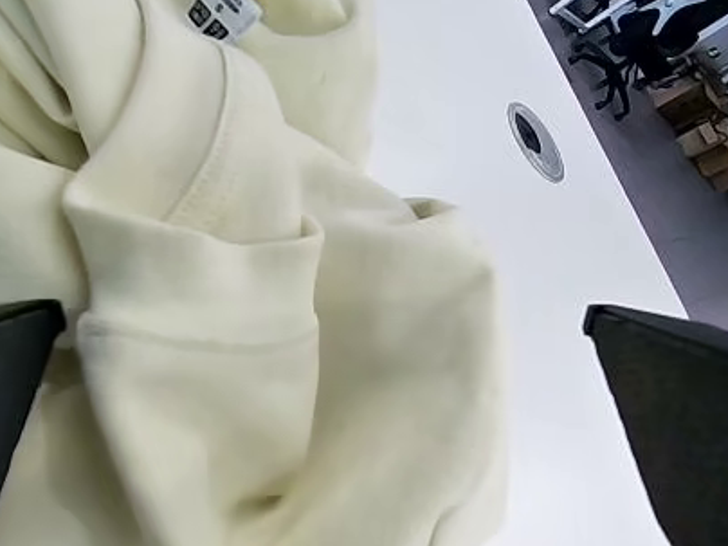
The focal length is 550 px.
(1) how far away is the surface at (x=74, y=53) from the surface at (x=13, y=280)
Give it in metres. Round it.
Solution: It's about 0.04 m.
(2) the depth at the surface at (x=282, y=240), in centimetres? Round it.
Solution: Estimated at 11 cm.
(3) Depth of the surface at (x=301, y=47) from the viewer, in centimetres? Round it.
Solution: The depth is 17 cm.
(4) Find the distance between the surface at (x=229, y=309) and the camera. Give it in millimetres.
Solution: Looks like 100 mm.
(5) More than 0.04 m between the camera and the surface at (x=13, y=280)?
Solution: yes
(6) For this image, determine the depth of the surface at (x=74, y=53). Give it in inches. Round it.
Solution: 4 in, roughly.
